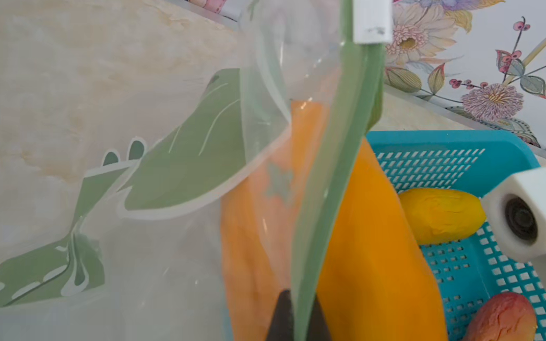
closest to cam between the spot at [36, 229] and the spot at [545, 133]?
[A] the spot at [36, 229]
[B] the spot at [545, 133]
A
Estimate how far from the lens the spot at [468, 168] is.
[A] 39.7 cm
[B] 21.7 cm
A
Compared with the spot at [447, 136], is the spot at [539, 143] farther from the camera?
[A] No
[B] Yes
B
